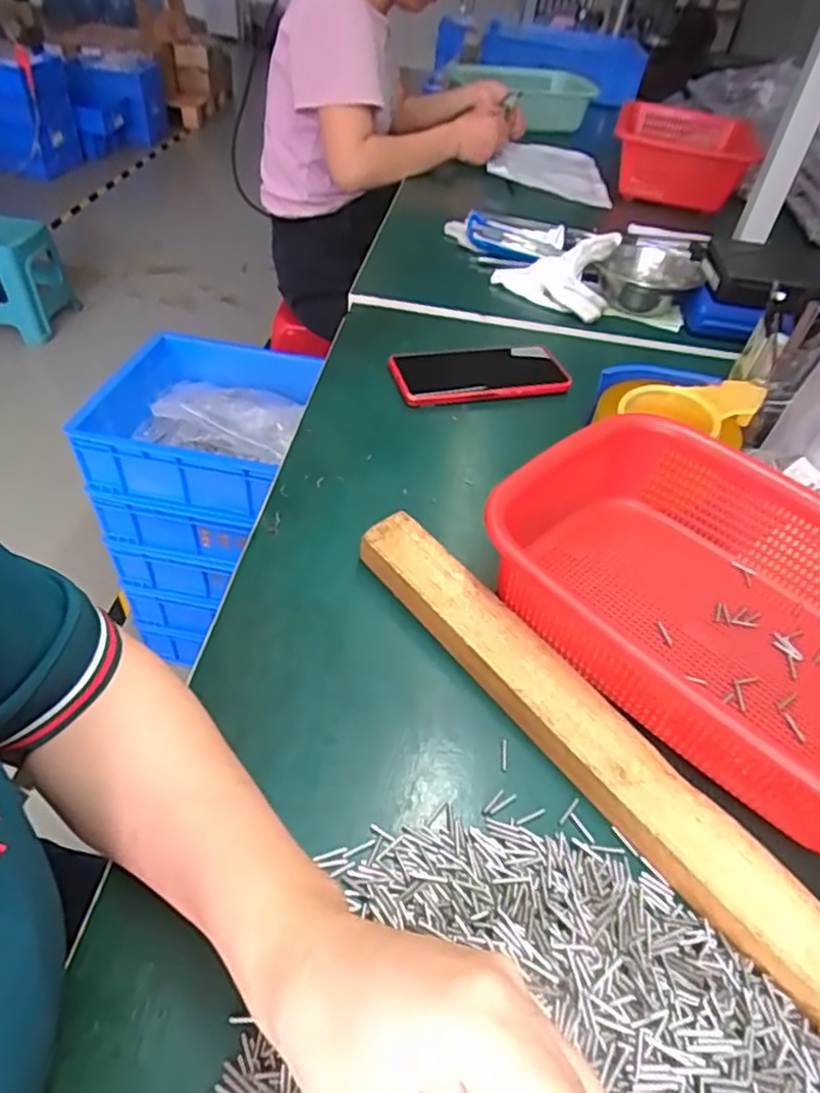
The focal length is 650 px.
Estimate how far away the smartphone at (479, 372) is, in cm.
63.0
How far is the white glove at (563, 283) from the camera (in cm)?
76.7
